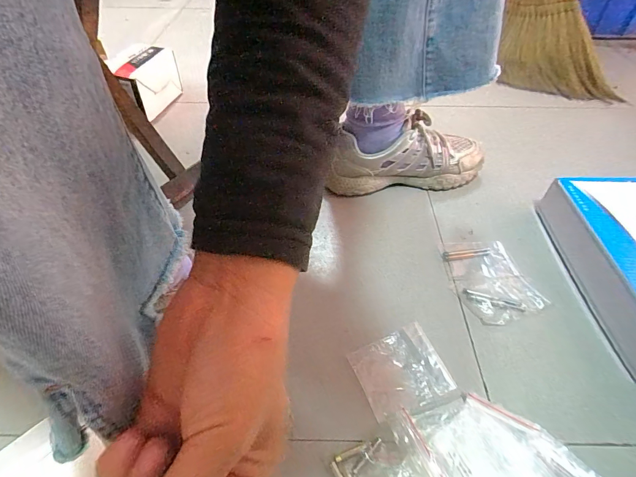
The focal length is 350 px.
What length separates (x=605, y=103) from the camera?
0.715m

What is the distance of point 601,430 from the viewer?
1.025ft

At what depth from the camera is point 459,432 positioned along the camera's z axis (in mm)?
295

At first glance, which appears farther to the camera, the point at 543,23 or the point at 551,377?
the point at 543,23

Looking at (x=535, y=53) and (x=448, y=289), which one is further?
(x=535, y=53)

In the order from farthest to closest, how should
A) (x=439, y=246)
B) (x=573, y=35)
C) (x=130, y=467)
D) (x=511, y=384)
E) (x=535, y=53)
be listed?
(x=535, y=53), (x=573, y=35), (x=439, y=246), (x=511, y=384), (x=130, y=467)

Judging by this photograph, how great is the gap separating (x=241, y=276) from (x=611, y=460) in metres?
0.457

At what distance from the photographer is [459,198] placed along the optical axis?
521 mm

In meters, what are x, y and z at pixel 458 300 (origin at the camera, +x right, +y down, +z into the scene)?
(0.160, 0.070, 0.403)

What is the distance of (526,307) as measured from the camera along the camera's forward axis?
38.7cm

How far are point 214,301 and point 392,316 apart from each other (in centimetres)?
26.8

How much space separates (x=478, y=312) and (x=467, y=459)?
0.498 ft

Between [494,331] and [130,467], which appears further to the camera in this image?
[494,331]

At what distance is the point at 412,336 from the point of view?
35.9 centimetres

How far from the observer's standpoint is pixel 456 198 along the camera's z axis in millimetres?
520

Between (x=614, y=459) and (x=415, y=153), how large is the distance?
402 millimetres

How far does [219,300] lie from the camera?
0.465 ft

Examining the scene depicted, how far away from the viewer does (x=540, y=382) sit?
0.344 meters

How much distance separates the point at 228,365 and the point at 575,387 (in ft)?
1.199

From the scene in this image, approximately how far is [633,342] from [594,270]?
81 millimetres

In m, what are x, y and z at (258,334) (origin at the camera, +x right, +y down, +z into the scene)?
(-0.023, 0.037, 0.137)

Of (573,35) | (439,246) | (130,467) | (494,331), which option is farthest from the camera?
(573,35)

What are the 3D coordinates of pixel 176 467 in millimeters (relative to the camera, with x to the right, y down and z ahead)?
(-50, 82, 126)
